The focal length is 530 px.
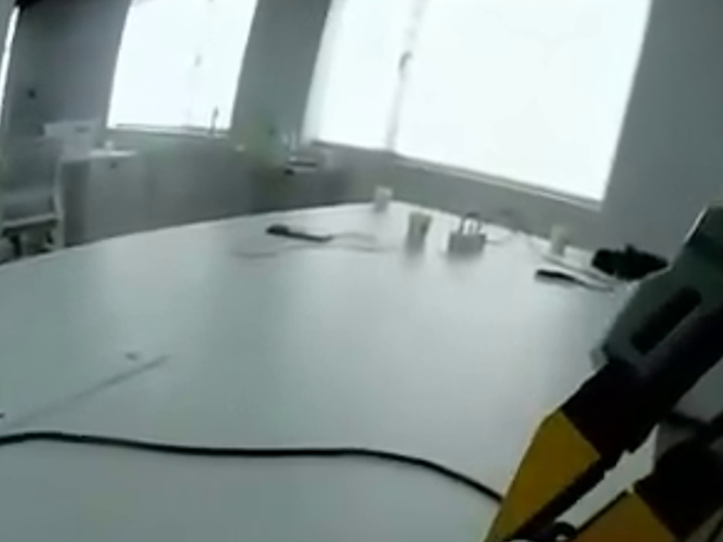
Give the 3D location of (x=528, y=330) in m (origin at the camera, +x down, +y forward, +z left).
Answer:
(0.104, 0.897, -0.297)

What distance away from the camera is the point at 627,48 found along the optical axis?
2.084m

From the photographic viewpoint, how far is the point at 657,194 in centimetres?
205.5

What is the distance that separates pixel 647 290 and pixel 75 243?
3.910m

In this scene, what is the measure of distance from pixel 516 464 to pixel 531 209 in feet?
6.941

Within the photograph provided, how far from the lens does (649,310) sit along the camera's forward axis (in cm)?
14.2

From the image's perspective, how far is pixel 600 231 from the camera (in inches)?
88.13

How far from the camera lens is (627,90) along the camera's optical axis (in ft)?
6.938

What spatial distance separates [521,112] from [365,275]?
174.2cm

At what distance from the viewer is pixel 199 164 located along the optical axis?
2.923 m

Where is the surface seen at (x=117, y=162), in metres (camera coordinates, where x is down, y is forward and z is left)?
(-0.820, 3.418, 1.770)

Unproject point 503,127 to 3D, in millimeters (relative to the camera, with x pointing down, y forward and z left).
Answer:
(-741, 2517, -676)

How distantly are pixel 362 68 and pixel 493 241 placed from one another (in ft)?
5.657

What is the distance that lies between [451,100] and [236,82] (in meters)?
1.683

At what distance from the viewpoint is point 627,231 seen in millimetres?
2160

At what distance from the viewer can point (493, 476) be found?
46.3cm

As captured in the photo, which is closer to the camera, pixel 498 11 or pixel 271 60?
pixel 498 11

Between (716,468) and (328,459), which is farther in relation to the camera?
(328,459)

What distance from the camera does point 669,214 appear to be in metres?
2.029

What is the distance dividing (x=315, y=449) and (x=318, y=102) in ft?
9.739

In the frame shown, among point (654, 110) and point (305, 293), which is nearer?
point (305, 293)

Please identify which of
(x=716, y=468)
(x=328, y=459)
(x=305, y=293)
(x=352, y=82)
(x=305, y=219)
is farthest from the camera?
(x=352, y=82)

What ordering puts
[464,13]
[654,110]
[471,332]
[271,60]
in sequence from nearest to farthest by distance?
[471,332], [654,110], [464,13], [271,60]
